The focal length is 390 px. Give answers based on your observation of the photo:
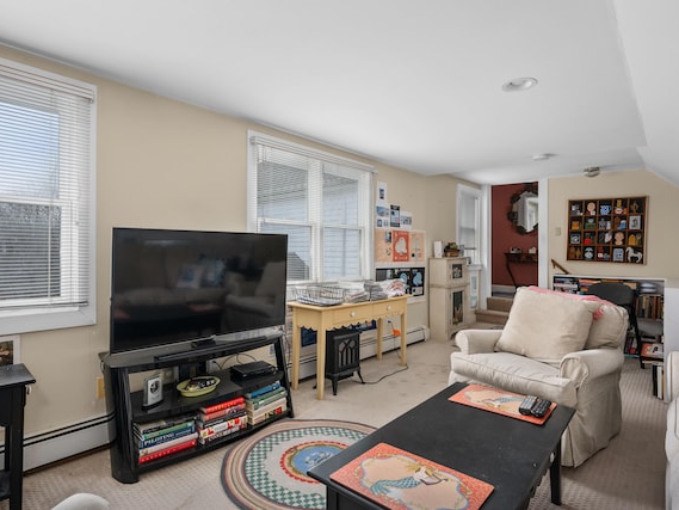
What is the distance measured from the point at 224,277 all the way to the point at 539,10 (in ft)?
7.10

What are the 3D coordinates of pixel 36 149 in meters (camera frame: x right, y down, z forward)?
(-1.64, -0.57, 2.07)

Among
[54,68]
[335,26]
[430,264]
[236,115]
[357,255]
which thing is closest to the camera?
[335,26]

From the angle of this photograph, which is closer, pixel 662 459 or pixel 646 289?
pixel 662 459

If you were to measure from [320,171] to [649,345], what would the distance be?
12.9 feet

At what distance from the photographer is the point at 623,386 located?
139 inches

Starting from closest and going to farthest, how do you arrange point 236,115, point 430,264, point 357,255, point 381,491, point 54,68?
1. point 381,491
2. point 54,68
3. point 236,115
4. point 357,255
5. point 430,264

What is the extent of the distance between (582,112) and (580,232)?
2.82m

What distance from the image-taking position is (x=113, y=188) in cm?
233

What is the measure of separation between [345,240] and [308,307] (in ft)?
3.70

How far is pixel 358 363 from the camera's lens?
3.45 meters

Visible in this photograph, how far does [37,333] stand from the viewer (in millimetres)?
2062

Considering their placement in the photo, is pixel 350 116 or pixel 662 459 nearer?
pixel 662 459

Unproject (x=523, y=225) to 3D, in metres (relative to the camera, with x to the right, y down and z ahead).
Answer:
(3.45, -0.56, 7.39)

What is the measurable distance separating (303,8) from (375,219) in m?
2.82

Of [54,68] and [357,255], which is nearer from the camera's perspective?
[54,68]

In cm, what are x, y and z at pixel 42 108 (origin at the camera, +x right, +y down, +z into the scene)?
(-162, -80, 208)

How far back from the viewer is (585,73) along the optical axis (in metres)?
2.22

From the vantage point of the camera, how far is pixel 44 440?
6.82 ft

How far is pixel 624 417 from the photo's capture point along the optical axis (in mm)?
2834

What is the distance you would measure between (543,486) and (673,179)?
403 cm

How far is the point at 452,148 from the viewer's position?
385 cm

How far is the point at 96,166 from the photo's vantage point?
2250mm
